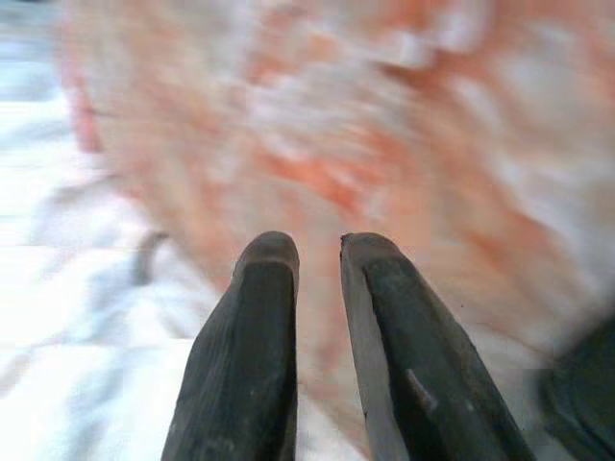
Could you check if the point at [543, 34] is closer to the camera than 3.4in?
no
how far is it the point at [201, 75] to the point at [58, 304]
~28.5in
Can you tell me which is farther away, the point at [375, 326] or the point at [537, 160]?
the point at [537, 160]
what depth is the point at [58, 304] at
~34.0in
